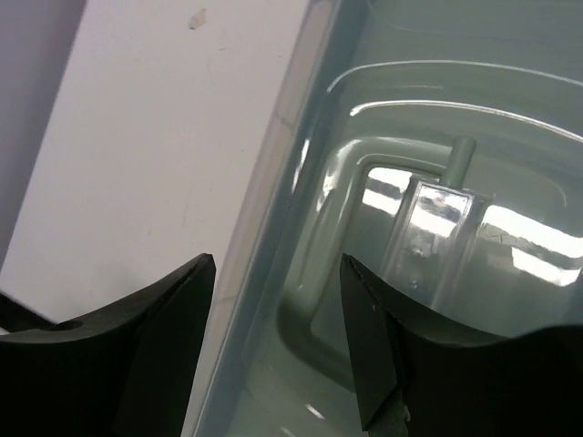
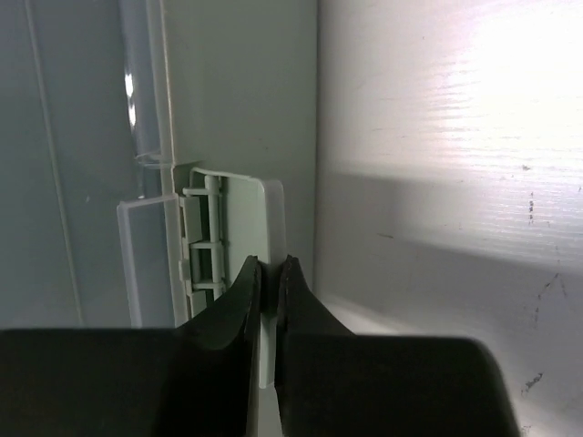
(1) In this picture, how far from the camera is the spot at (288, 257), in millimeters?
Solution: 142 mm.
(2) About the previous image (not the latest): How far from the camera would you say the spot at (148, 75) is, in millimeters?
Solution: 528 mm.
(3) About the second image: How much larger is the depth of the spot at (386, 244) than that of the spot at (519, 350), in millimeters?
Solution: 44 mm.
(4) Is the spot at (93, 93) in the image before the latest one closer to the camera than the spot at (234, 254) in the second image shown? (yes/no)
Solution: No.
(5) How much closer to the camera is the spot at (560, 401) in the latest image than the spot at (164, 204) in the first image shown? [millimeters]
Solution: 342 mm.
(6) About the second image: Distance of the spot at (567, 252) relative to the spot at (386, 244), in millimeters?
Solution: 86 mm.
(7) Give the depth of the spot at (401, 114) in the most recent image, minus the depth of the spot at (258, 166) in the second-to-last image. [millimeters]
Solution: -247 mm.
